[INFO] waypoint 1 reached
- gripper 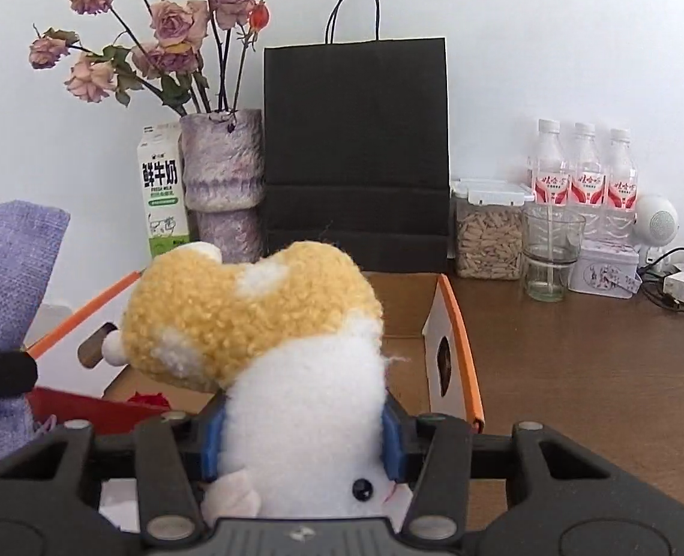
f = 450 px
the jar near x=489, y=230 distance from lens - 58.0 centimetres
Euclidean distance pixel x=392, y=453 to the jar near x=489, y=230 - 52.7 centimetres
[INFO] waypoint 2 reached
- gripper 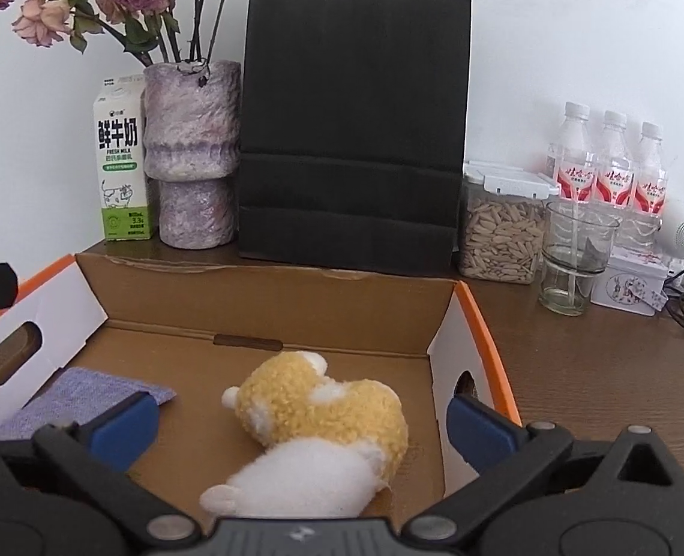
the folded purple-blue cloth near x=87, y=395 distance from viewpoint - 26.5 centimetres
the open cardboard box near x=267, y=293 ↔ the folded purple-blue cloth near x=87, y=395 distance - 15.8 centimetres
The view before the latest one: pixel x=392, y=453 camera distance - 9.9 centimetres
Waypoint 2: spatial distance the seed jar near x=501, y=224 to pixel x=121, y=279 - 39.9 centimetres
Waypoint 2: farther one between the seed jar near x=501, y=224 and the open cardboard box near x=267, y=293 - the seed jar
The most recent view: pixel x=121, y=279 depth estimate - 34.9 centimetres
